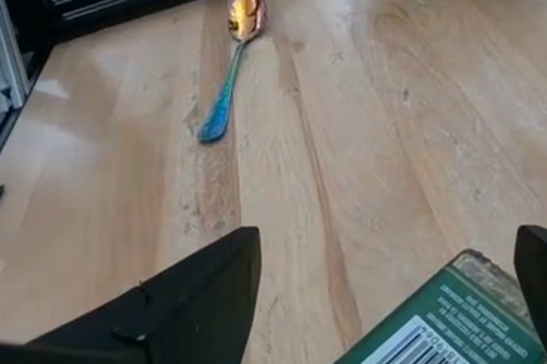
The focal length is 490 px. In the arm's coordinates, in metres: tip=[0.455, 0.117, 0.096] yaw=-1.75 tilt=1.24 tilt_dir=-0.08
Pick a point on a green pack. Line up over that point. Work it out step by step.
Green pack: at (435, 348)
Spot straight below the gripper: (421, 350)
Gap right in the picture ≈ 0.004 m
Gap up in the picture ≈ 0.001 m
Picture right, in the arm's axes = (cos(yaw), sin(yaw)) = (cos(-1.75), sin(-1.75)) = (-0.178, -0.984)
Picture up, in the arm's axes = (-sin(yaw), cos(yaw)) = (0.984, -0.178)
Move = gap right * picture right + gap up * picture up = 0.004 * (-0.178, -0.984) + 0.001 * (0.984, -0.178) = (0.000, -0.004) m
Target = tip + move = (0.455, 0.117) + (0.000, -0.004) = (0.455, 0.113) m
Length of the move = sqrt(0.000^2 + (-0.004)^2) = 0.004 m
Lined up before moving (within 0.02 m)? 0.004 < 0.02, so yes
